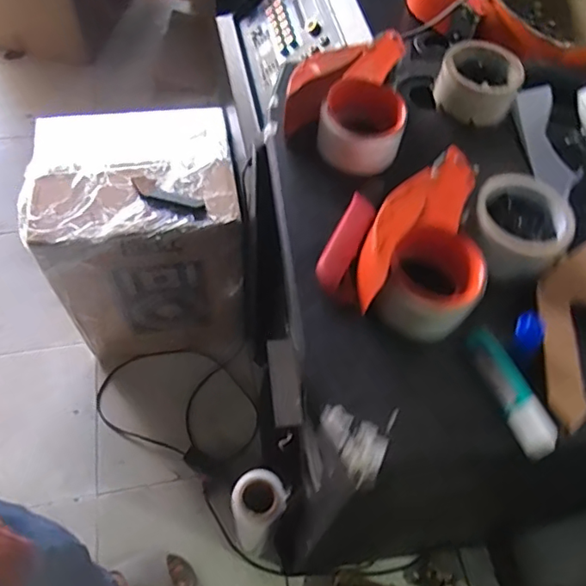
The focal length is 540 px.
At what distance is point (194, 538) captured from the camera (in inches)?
50.02

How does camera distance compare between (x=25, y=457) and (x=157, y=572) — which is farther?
(x=25, y=457)

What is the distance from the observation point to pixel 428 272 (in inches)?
18.78

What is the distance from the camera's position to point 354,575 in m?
1.22

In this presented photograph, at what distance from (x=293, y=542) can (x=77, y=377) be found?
69.6 centimetres

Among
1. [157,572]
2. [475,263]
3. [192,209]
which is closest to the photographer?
[475,263]

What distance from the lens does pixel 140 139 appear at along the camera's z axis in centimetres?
117.9

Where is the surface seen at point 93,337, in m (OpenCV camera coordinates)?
(-0.487, 0.109, 1.344)

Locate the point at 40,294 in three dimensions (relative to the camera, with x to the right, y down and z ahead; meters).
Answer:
(-0.702, 0.004, 1.536)

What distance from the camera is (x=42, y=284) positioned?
154.7 cm

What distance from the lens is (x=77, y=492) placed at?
1.32m

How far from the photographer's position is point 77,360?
1.47 m

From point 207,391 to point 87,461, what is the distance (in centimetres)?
33.0

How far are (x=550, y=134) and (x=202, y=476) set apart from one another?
1.05 m

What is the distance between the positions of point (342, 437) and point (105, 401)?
1141 millimetres

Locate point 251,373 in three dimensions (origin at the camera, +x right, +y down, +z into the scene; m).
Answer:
(-0.110, 0.214, 1.464)

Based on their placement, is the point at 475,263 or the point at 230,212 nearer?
the point at 475,263

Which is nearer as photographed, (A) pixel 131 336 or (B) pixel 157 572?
(B) pixel 157 572

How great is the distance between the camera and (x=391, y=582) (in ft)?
3.99

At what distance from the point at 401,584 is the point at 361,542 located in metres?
0.12

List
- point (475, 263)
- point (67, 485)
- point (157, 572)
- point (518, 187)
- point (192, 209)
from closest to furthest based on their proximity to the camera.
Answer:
point (475, 263), point (518, 187), point (192, 209), point (157, 572), point (67, 485)

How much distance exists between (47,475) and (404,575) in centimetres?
87.9

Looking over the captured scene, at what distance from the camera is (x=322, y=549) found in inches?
48.06
